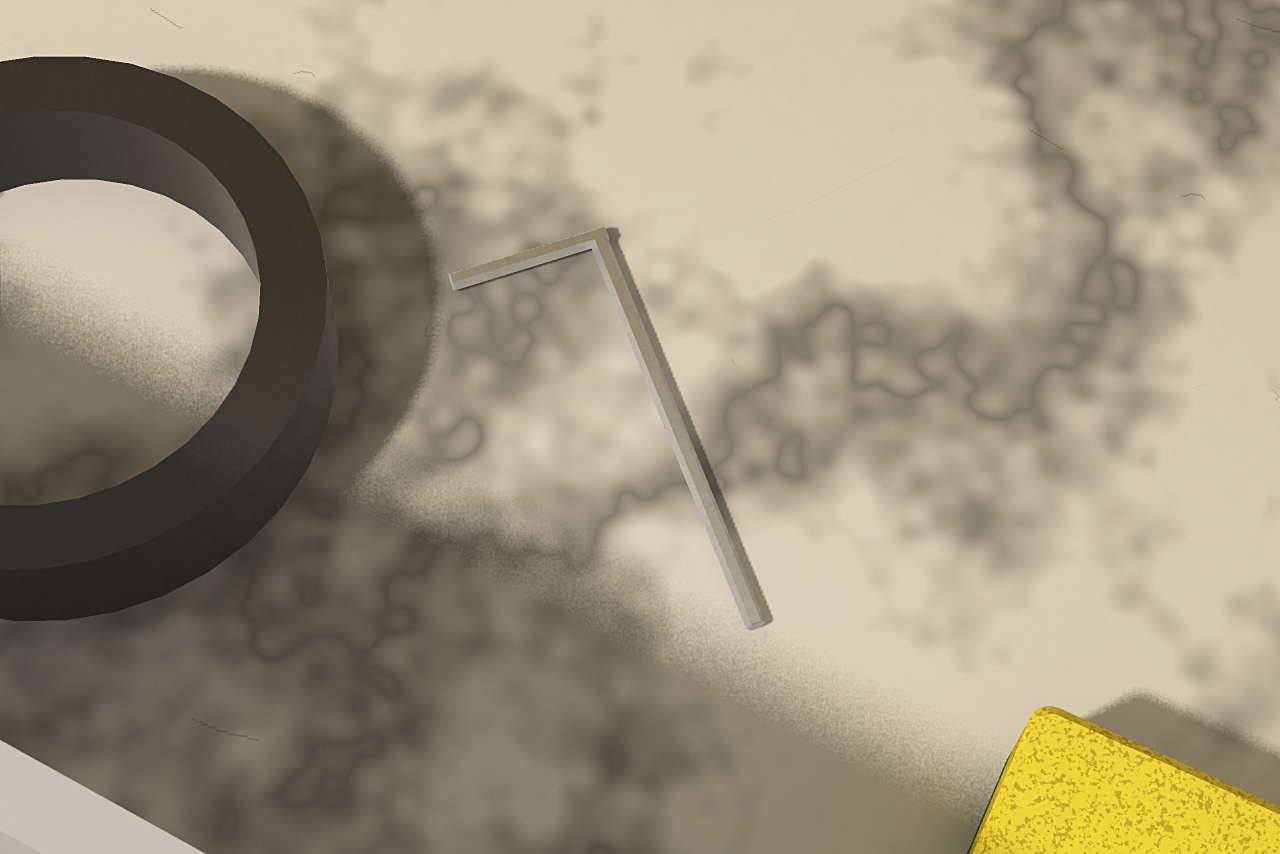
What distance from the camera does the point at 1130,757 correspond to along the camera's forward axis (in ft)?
1.282

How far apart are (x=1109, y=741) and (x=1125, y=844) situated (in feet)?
0.055

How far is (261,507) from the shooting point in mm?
424

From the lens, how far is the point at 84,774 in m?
0.411

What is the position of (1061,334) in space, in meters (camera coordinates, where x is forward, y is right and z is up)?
(0.451, 0.077, 0.017)

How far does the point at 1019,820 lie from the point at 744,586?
0.219 ft

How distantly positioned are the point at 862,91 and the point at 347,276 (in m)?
0.105

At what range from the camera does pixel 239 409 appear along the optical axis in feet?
1.358

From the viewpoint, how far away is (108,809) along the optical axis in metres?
0.287

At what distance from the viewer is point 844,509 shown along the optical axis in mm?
436

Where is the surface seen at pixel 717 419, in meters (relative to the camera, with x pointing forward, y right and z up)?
(0.442, 0.014, 0.001)

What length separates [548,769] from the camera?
0.414m

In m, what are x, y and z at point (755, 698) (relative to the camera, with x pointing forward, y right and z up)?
(0.421, 0.020, -0.046)

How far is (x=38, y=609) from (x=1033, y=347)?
0.182 metres

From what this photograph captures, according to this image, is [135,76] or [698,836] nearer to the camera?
[698,836]

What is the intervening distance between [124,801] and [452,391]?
9.2cm

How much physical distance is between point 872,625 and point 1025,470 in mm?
41

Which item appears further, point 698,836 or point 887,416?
point 887,416

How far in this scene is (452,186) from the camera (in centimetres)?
46.1

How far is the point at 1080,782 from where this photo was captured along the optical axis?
38.9 centimetres

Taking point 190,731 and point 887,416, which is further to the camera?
point 887,416
